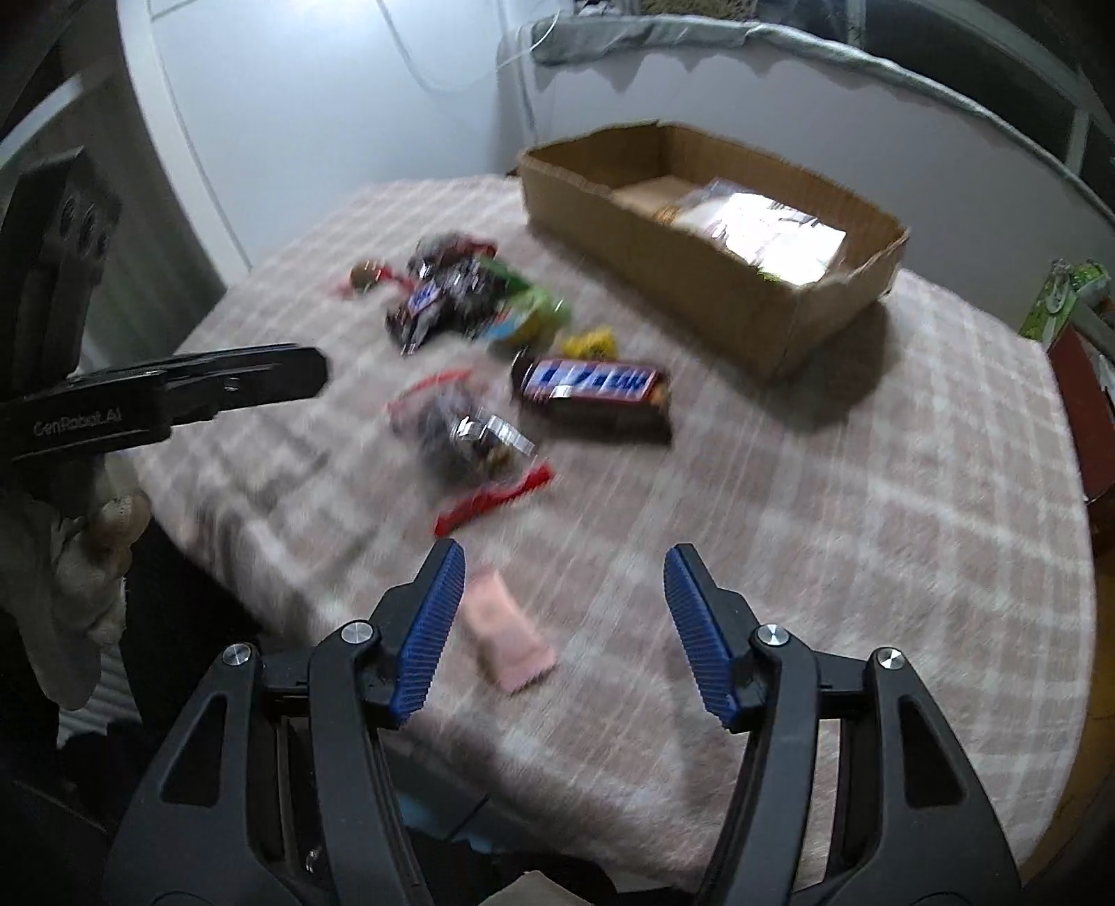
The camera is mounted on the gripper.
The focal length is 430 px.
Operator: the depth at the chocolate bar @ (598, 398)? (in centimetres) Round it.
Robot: Somewhere near 18 centimetres.
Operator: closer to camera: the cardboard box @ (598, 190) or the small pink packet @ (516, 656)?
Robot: I'd say the small pink packet.
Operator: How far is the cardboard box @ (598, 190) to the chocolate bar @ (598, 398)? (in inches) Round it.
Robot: approx 5 inches
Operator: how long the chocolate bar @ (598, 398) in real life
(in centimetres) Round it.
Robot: Around 7 centimetres, longest side.
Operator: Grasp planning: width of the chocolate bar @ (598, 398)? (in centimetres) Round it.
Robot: About 3 centimetres, judging by the image.
